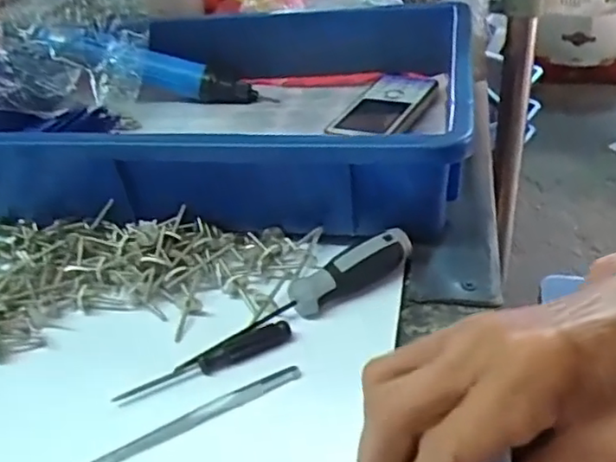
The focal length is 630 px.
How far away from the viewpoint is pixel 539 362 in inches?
7.36

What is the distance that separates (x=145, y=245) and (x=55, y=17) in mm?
352

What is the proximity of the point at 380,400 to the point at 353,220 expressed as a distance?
0.197 meters

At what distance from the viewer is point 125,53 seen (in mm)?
614

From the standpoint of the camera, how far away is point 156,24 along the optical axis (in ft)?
2.097

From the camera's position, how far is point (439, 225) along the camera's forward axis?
395mm

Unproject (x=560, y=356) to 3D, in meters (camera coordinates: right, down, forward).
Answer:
(0.075, 0.037, 0.188)

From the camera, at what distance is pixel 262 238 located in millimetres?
413

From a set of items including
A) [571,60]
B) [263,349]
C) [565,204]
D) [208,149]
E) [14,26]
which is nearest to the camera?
[263,349]

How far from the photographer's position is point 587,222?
163.9 centimetres

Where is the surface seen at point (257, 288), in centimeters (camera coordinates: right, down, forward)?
(-3.1, 3.5, 38.2)

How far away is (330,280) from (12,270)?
20.4cm

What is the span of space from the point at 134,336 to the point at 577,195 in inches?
65.36

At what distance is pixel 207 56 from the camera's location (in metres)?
0.632

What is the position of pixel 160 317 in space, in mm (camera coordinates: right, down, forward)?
(-85, 50, 363)

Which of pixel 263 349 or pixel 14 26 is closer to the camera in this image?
pixel 263 349

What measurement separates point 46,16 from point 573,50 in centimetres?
224.5

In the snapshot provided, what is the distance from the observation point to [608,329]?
0.200 metres

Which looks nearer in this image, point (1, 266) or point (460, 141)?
point (460, 141)

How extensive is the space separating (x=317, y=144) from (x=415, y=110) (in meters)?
0.191

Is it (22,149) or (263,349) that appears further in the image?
(22,149)

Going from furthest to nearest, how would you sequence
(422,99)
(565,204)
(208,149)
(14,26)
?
(565,204)
(14,26)
(422,99)
(208,149)

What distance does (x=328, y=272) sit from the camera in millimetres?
356
